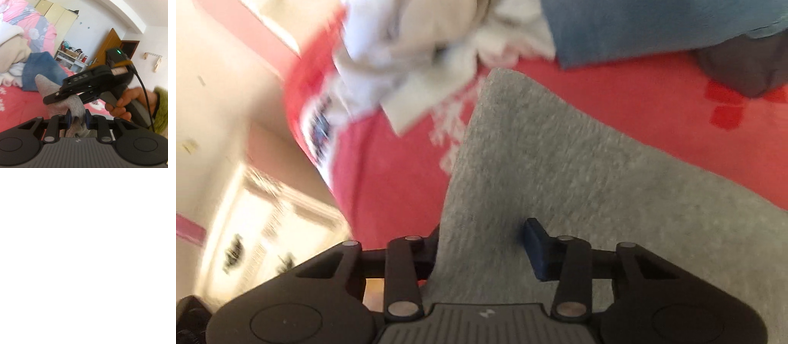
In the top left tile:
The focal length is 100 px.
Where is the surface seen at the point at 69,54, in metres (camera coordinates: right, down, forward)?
(-0.385, -0.790, 2.509)

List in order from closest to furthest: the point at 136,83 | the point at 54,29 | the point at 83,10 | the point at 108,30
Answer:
the point at 54,29 < the point at 136,83 < the point at 83,10 < the point at 108,30

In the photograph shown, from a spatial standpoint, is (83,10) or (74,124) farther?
(83,10)

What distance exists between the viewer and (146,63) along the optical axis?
6.033 feet

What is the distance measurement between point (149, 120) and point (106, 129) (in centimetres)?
13.2

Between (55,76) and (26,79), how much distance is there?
14.2 centimetres

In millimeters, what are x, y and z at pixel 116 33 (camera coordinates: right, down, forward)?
(1086, -1650, 2730)

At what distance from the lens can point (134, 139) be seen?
0.175ft

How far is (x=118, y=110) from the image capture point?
6.62 inches

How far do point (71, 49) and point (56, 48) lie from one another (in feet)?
1.346

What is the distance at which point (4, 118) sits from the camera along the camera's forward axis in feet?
0.571

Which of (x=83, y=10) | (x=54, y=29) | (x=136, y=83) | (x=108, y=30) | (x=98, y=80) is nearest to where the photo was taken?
(x=98, y=80)

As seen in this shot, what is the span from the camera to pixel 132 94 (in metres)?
0.163

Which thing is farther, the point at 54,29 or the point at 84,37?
the point at 84,37

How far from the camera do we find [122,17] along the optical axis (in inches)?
84.48

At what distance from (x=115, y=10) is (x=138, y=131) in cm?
304.5

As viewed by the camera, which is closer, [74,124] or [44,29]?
[74,124]

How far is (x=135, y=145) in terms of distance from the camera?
4.7 cm

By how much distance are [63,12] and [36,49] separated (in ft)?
6.666

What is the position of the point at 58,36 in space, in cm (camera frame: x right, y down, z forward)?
(-66.5, -126.5, 226.1)

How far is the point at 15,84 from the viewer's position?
0.328 meters

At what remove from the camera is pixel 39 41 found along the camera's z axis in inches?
30.07

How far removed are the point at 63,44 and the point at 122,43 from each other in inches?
80.02
